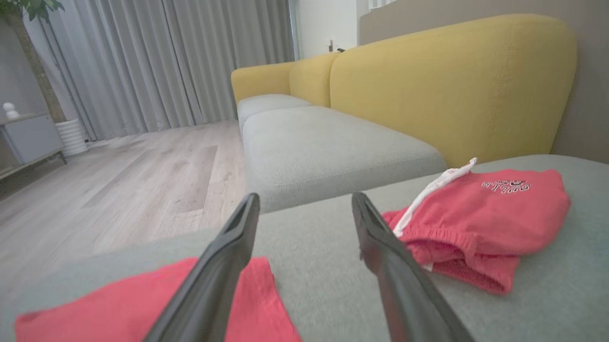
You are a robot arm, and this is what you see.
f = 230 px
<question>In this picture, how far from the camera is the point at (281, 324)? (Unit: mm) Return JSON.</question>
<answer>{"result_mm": 194}</answer>
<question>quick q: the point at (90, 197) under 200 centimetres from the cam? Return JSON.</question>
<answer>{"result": true}</answer>
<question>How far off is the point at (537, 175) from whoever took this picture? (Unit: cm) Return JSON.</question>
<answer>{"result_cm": 32.4}</answer>
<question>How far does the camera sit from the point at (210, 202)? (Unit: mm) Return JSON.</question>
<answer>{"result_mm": 1199}</answer>
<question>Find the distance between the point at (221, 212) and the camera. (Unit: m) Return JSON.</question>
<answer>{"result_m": 1.103}</answer>
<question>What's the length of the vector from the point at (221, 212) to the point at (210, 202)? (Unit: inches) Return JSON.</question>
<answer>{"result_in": 5.4}</answer>
